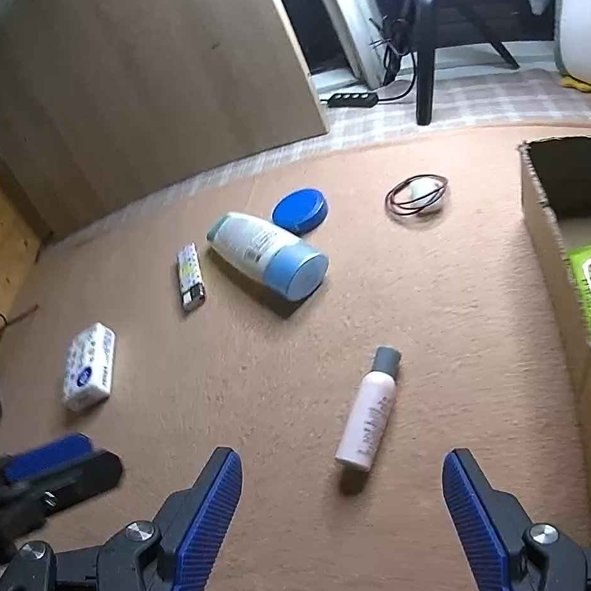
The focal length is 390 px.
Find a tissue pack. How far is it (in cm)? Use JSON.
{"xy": [90, 364], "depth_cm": 30.8}
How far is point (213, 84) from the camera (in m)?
0.360
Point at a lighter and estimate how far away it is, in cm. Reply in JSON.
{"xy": [190, 277], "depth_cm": 33.6}
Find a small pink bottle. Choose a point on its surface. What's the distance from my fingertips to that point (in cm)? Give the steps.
Where the fingertips would meet: pixel (343, 461), depth: about 12.9 cm
Small pink bottle: pixel (368, 407), depth: about 21.1 cm
Forward = object depth - fingertip depth = 21.1 - 12.9 = 8.2 cm
Right of the fingertips: about 1.4 cm
Down from the fingertips: about -0.7 cm
Distance = sqrt(forward^2 + right^2 + down^2) = sqrt(8.2^2 + 1.4^2 + (-0.7)^2) = 8.3 cm
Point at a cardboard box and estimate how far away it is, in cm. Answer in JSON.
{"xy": [542, 218], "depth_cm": 19.0}
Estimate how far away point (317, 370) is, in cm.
25.6
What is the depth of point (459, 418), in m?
0.209
